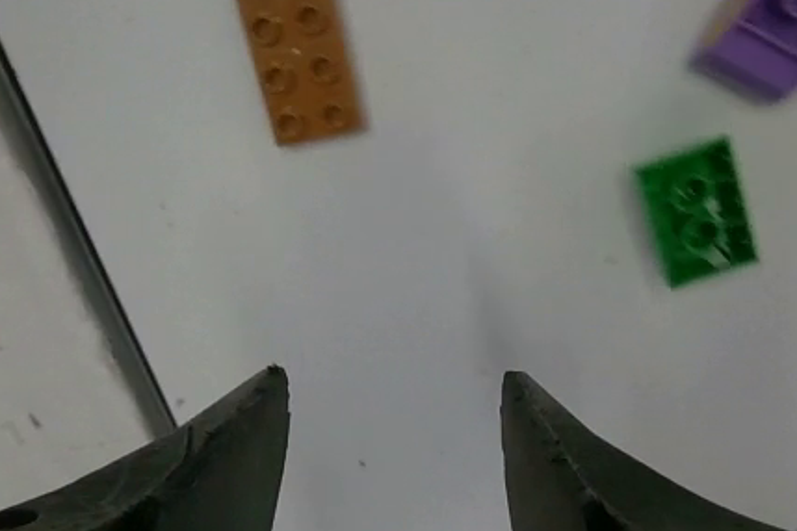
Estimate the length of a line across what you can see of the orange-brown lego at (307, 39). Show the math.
Real span ~ 3.2 cm
Endpoints: (252, 53), (342, 31)
Apparent span = sqrt((342 - 252)**2 + (53 - 31)**2) = 93 px
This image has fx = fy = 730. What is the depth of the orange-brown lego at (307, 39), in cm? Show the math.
Depth = focal length * real span / apparent span = 730 * 3.2 / 93 = 25.1 cm
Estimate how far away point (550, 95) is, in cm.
25.3
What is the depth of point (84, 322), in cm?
29.7
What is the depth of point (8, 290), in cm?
29.3
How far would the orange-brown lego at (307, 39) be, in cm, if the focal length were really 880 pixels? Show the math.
Depth = focal length * real span / apparent span = 880 * 3.2 / 93 = 30.3 cm
